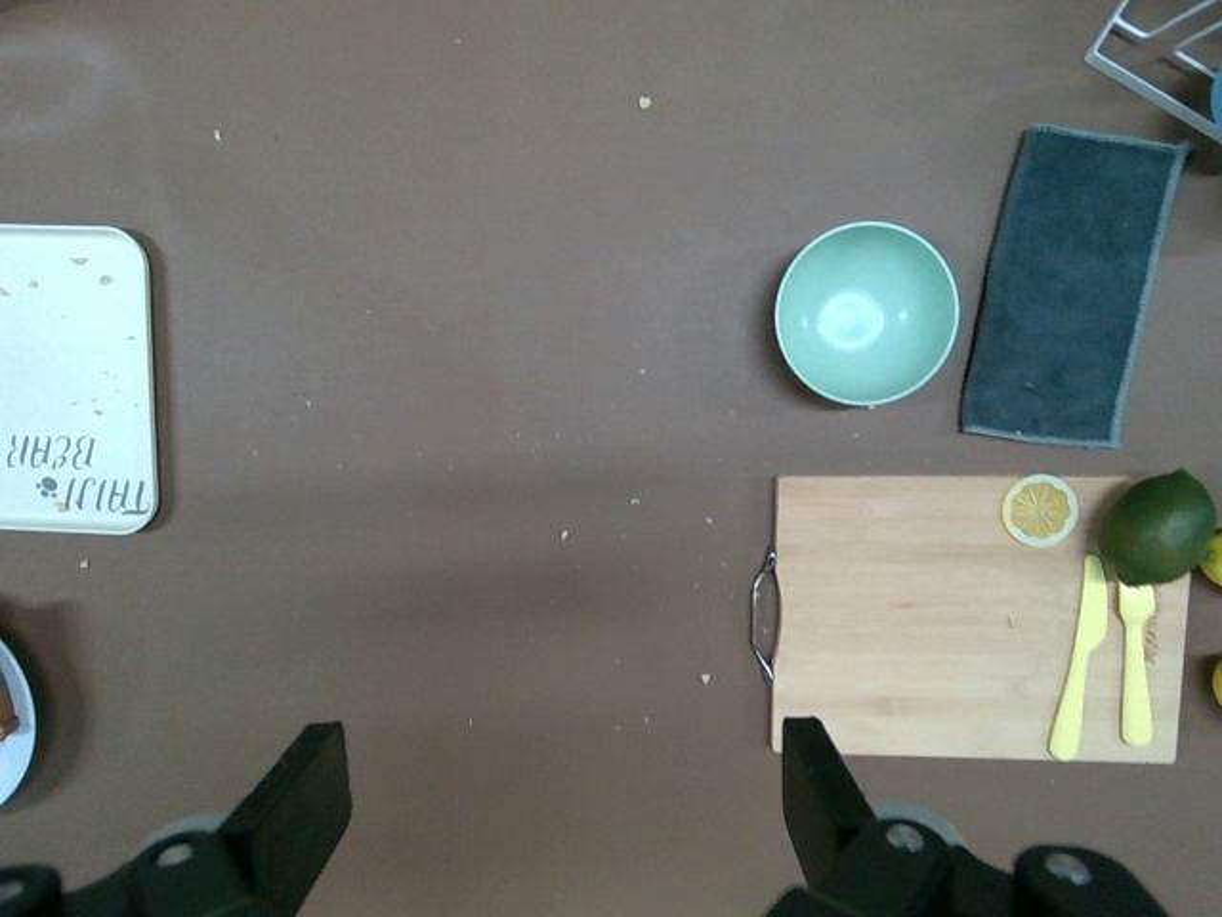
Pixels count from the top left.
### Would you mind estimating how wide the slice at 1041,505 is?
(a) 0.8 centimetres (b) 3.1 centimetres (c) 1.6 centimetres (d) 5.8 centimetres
(d)

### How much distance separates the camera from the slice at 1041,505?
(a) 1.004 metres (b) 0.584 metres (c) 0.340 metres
(b)

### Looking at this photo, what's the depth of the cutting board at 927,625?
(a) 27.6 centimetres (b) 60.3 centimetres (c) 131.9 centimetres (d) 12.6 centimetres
(b)

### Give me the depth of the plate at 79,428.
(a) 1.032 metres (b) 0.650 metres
(b)

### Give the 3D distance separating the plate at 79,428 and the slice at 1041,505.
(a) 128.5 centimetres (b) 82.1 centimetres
(b)

